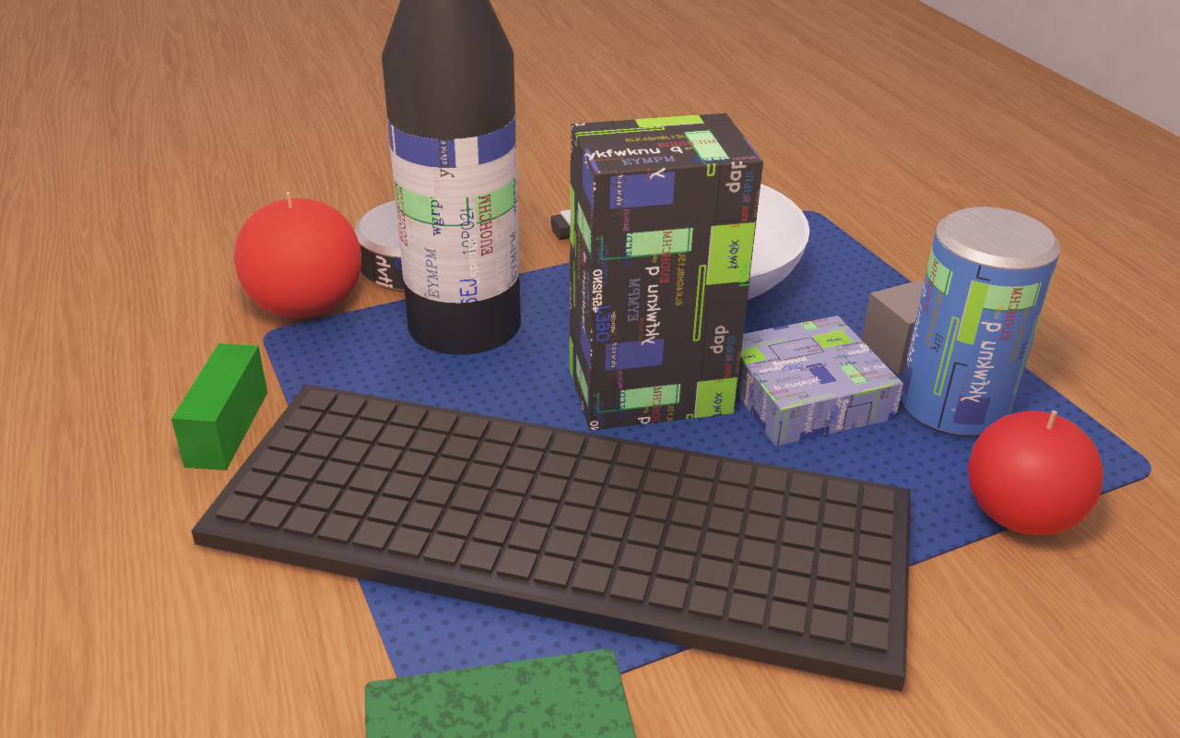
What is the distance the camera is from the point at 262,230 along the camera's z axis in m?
0.702

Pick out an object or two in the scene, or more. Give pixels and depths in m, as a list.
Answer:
- box (659,266): 0.596 m
- can (977,318): 0.604 m

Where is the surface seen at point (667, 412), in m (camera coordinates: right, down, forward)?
(0.046, 0.026, 0.657)

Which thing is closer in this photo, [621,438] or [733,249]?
[733,249]

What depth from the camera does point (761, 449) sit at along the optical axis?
0.642 m

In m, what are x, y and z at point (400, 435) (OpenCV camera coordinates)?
(-0.107, 0.038, 0.621)

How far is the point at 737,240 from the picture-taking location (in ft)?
1.955

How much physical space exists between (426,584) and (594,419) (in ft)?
0.508

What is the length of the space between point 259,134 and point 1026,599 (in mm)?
753

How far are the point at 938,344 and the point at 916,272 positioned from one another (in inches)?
7.82

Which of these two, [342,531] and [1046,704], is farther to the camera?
[342,531]

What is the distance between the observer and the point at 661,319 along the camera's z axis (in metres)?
0.616

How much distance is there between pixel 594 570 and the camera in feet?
1.769

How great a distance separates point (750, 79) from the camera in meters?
1.117

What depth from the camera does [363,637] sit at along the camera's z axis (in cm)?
52.7

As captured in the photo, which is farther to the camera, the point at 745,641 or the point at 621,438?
the point at 621,438

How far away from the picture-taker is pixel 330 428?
0.625 metres

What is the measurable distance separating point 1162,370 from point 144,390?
64.9 cm
